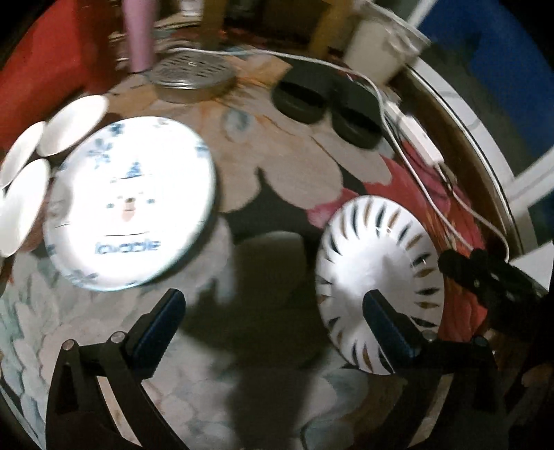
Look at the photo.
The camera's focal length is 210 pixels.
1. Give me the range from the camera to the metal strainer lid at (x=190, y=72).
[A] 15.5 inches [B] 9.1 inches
B
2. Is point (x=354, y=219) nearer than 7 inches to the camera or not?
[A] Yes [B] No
B
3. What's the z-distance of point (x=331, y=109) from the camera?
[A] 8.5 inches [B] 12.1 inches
B
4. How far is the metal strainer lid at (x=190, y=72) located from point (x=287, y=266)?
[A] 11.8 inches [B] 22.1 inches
A
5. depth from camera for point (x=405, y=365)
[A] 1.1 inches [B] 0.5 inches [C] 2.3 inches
C
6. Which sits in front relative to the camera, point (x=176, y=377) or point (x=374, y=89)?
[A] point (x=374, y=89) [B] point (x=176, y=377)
B
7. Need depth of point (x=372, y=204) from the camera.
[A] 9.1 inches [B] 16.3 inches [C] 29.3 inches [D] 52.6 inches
A
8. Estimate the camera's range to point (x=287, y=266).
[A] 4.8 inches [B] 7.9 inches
B
